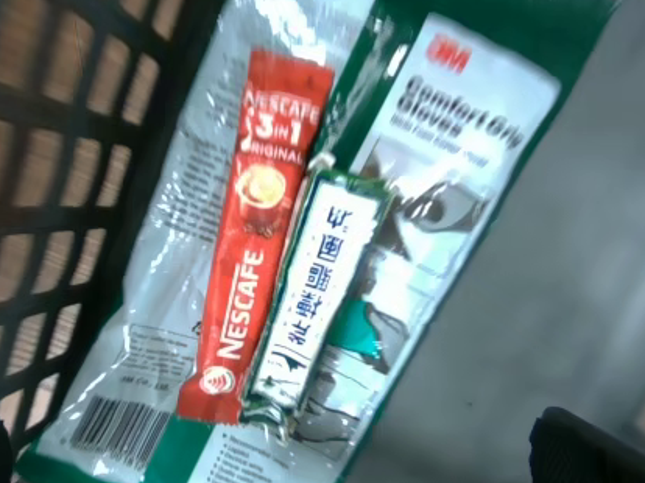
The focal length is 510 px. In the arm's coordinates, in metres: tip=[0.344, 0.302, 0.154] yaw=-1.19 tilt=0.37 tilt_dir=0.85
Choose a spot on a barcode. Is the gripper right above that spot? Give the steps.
Barcode: at (122, 427)
Going straight down, the gripper lands at: (314, 317)
Gap right in the picture ≈ -0.086 m
Gap up in the picture ≈ -0.059 m
Picture right, in the arm's axes = (cos(yaw), sin(yaw)) = (cos(-1.19), sin(-1.19)) = (0.372, -0.928)
Picture up, in the arm's axes = (-sin(yaw), cos(yaw)) = (0.928, 0.372)
Move = gap right × picture right + gap up × picture up = -0.086 × (0.372, -0.928) + (-0.059) × (0.928, 0.372) = (-0.087, 0.058) m
New position = tip + move = (0.344, 0.302) + (-0.087, 0.058) = (0.257, 0.360) m
Distance to move = √((-0.087)² + 0.058²) = 0.105 m
Lined up (within 0.02 m)? 0.105 ≥ 0.02, so no
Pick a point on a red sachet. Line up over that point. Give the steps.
Red sachet: at (289, 86)
Going straight down, the gripper lands at: (314, 317)
Gap right in the picture ≈ -0.013 m
Gap up in the picture ≈ 0.086 m
Picture right, in the arm's axes = (cos(yaw), sin(yaw)) = (cos(-1.19), sin(-1.19)) = (0.372, -0.928)
Picture up, in the arm's axes = (-sin(yaw), cos(yaw)) = (0.928, 0.372)
Move = gap right × picture right + gap up × picture up = -0.013 × (0.372, -0.928) + 0.086 × (0.928, 0.372) = (0.075, 0.044) m
New position = tip + move = (0.344, 0.302) + (0.075, 0.044) = (0.419, 0.346) m
Distance to move = √(0.075² + 0.044²) = 0.087 m
Lined up before moving (within 0.02 m)? 0.087 ≥ 0.02, so no
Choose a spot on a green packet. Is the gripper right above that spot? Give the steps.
Green packet: at (465, 53)
Going straight down, the gripper lands at: (314, 317)
Gap right in the picture ≈ 0.053 m
Gap up in the picture ≈ 0.098 m
Picture right, in the arm's axes = (cos(yaw), sin(yaw)) = (cos(-1.19), sin(-1.19)) = (0.372, -0.928)
Picture up, in the arm's axes = (-sin(yaw), cos(yaw)) = (0.928, 0.372)
Move = gap right × picture right + gap up × picture up = 0.053 × (0.372, -0.928) + 0.098 × (0.928, 0.372) = (0.111, -0.013) m
New position = tip + move = (0.344, 0.302) + (0.111, -0.013) = (0.455, 0.289) m
Distance to move = √(0.111² + (-0.013)²) = 0.112 m
Lined up (within 0.02 m)? 0.112 ≥ 0.02, so no
